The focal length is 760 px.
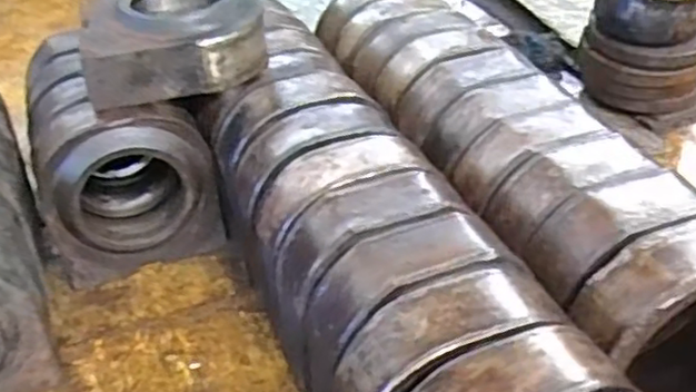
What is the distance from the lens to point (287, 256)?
101.6 cm

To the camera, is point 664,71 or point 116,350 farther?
point 664,71

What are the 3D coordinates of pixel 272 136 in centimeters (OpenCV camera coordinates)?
(-11.6, -9.2, 116.6)

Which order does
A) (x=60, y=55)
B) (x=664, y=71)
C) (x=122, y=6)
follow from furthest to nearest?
1. (x=664, y=71)
2. (x=60, y=55)
3. (x=122, y=6)

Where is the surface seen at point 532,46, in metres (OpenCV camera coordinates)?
(0.460, -0.374, 1.920)

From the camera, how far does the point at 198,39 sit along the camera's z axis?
1.217 meters

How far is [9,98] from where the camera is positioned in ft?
5.779

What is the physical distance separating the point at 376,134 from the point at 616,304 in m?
0.434

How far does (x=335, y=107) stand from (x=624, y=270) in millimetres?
495

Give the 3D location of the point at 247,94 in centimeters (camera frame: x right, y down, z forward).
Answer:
(-17.2, -17.4, 128.7)

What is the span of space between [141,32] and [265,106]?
0.790 ft

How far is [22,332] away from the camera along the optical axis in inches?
41.11

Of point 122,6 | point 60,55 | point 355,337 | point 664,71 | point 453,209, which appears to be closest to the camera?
point 355,337

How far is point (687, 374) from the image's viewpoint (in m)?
1.098

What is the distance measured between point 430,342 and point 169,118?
24.91 inches

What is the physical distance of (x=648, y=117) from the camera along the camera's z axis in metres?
1.701

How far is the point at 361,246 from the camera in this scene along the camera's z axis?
3.073 feet

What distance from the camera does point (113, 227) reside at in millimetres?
1342

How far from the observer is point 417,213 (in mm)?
970

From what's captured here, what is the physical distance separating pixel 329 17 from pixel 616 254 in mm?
873

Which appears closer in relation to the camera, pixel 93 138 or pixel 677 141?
pixel 93 138

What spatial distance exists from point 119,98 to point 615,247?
76.8cm

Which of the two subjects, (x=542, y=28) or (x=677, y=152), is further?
(x=542, y=28)
